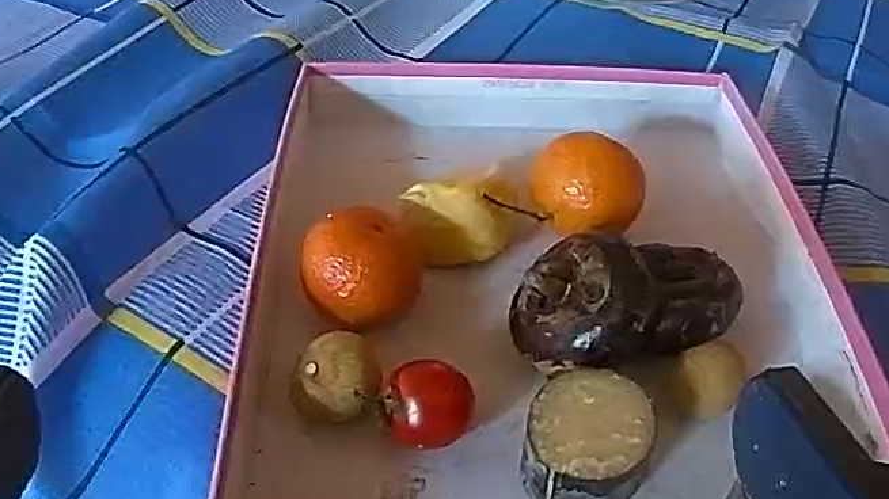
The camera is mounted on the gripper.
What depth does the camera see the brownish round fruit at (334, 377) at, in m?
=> 0.22 metres.
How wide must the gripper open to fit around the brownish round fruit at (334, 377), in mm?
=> 24 millimetres.
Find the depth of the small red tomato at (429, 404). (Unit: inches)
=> 9 inches.
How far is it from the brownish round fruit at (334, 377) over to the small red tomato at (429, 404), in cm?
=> 3 centimetres.
